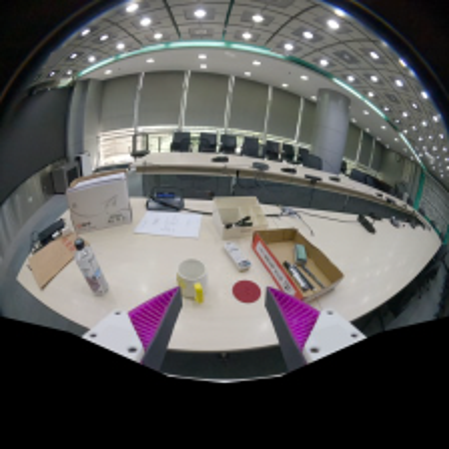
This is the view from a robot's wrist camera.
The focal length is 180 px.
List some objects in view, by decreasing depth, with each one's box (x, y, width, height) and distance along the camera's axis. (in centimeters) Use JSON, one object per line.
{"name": "black office chair", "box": [297, 148, 12, 14], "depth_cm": 571.5}
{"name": "black office chair", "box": [281, 144, 14, 18], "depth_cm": 553.4}
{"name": "black office chair", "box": [265, 140, 16, 20], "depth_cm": 531.5}
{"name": "black office chair", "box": [241, 136, 22, 22], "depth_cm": 479.5}
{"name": "black office chair", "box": [130, 132, 20, 28], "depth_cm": 444.2}
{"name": "black office chair", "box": [198, 132, 18, 20], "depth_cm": 442.8}
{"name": "black office chair", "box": [170, 132, 20, 20], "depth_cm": 417.6}
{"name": "black office chair", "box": [303, 154, 20, 16], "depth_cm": 323.8}
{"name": "black office chair", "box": [349, 168, 18, 16], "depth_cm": 306.1}
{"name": "white box", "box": [212, 196, 57, 45], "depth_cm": 80.4}
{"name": "white paper sheet", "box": [134, 210, 68, 29], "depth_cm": 79.6}
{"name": "brown cardboard box", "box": [253, 229, 90, 72], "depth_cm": 72.3}
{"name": "green small box", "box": [295, 245, 12, 20], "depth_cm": 65.7}
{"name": "white box", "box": [66, 170, 66, 65], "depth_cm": 61.4}
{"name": "white remote control", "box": [224, 243, 27, 28], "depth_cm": 61.3}
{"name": "red round coaster", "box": [233, 281, 28, 22], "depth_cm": 51.5}
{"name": "white mug", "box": [176, 259, 30, 44], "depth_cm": 50.7}
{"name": "clear plastic bottle", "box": [74, 239, 34, 58], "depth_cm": 33.8}

